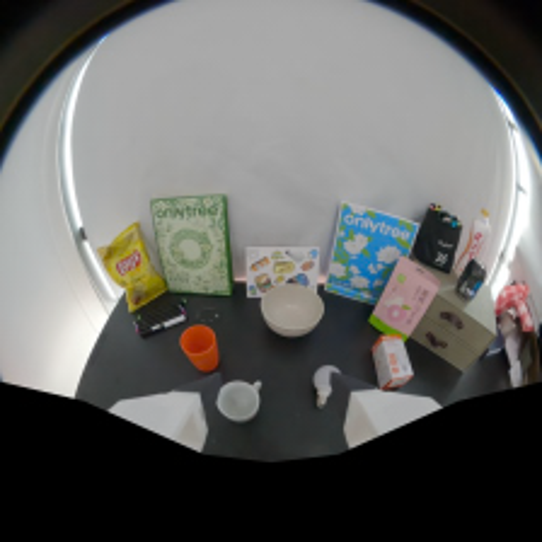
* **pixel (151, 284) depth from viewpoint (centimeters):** 55
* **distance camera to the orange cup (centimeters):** 44
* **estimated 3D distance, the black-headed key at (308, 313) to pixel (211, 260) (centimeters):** Can't see any black-headed key.
